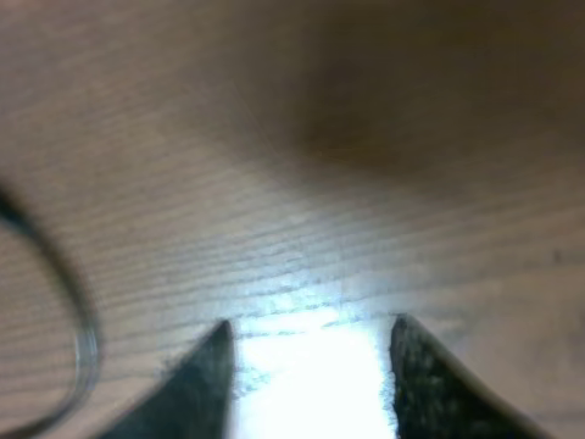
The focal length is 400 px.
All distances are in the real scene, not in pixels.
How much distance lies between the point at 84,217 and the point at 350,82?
0.13 metres

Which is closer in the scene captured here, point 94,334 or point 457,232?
point 457,232

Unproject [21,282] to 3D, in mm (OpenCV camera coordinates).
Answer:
(-124, 29, 184)

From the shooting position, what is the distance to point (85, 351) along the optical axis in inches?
7.30

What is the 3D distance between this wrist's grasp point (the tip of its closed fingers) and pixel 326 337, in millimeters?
79

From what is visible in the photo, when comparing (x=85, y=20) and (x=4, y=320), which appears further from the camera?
(x=4, y=320)

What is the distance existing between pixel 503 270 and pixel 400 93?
83 millimetres

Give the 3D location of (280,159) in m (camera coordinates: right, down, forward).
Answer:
(-0.005, -0.025, 0.162)

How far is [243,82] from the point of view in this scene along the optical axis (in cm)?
16.0

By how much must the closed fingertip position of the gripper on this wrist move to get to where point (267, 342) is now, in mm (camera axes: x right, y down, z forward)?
(-14, 20, 80)

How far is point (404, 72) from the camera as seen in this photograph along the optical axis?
0.15m

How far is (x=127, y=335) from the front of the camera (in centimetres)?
18.2

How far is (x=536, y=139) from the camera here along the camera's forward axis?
0.15 metres

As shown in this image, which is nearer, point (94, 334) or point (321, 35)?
point (321, 35)

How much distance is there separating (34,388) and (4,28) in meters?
0.16

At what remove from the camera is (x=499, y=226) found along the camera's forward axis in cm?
15.7

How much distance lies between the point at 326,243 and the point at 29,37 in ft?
0.49

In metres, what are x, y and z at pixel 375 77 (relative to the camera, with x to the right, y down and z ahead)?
(0.033, -0.056, 0.154)

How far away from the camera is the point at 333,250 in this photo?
166 millimetres

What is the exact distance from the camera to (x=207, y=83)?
161 millimetres

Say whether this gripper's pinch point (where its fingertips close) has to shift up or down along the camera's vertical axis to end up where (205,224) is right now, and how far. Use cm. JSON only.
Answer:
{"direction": "up", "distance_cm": 3.2}

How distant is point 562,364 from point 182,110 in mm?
191

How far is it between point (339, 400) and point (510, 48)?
16.1 centimetres

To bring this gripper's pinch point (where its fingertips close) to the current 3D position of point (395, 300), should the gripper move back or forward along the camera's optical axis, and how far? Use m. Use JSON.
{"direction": "forward", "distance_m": 0.071}

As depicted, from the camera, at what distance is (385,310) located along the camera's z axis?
0.17 meters
